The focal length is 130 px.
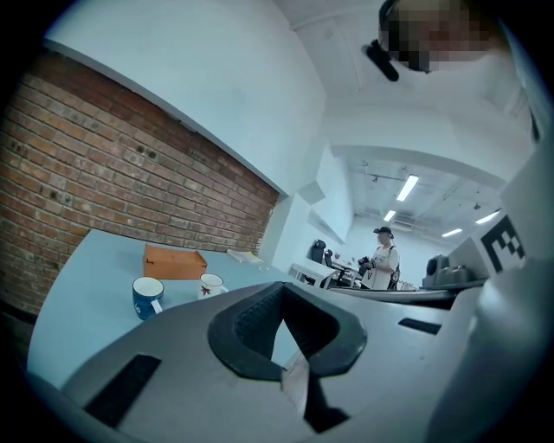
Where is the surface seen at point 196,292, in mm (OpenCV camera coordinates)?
(-295, 260, 393)

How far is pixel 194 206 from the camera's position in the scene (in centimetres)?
71.1

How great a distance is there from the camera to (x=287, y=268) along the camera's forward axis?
4.668 ft

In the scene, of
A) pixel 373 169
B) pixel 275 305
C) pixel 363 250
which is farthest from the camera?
pixel 363 250

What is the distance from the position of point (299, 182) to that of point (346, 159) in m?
2.110

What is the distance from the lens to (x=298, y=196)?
1264 millimetres

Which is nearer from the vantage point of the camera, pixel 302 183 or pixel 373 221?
pixel 302 183

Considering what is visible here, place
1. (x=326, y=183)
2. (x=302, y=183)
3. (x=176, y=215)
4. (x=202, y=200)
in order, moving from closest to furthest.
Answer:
(x=176, y=215) → (x=202, y=200) → (x=302, y=183) → (x=326, y=183)

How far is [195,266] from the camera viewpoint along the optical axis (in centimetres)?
45.1

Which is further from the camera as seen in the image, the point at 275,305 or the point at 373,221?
the point at 373,221

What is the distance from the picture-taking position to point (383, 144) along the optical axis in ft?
3.037

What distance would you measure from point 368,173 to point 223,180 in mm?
3170

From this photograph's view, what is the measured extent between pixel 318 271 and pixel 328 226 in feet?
3.973

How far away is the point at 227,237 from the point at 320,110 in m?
1.835

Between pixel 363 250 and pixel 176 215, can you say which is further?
pixel 363 250

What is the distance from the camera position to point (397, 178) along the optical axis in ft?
7.250

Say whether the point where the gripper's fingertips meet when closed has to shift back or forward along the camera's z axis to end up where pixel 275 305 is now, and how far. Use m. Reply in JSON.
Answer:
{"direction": "back", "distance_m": 0.019}

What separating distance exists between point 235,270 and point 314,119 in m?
1.708

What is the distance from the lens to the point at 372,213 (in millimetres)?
4332

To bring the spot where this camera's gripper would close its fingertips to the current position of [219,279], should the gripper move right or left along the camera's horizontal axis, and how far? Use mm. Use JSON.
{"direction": "left", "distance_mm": 204}

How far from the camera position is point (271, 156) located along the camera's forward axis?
92.7 cm

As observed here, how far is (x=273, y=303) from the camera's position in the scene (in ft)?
0.289

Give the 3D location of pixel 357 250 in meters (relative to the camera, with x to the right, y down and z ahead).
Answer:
(2.885, 1.112, 4.330)

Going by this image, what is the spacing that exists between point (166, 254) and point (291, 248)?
1143mm

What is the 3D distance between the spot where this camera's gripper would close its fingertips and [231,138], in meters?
0.801

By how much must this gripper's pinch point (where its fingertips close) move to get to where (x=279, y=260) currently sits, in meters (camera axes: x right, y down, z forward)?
(-0.002, 0.349, 1.150)

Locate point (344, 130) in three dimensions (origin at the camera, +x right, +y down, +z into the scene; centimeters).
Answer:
(73.0, -99.5, 118.0)
